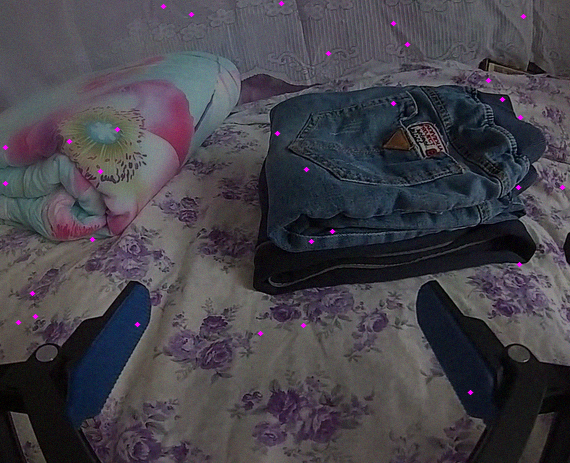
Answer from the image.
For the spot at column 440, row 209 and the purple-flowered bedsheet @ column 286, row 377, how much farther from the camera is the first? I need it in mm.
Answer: 33
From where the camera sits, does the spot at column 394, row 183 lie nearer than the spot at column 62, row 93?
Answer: Yes
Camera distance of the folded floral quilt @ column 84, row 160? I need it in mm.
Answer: 232
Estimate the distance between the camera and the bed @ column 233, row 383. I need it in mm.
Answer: 170
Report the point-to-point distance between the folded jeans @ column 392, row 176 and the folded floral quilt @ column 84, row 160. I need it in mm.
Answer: 248
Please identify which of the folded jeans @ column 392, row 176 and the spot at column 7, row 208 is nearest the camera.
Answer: folded jeans @ column 392, row 176
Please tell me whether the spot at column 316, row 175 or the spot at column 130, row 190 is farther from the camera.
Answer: spot at column 130, row 190
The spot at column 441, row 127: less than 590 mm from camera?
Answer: Yes
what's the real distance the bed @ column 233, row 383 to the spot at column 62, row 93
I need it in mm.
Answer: 483
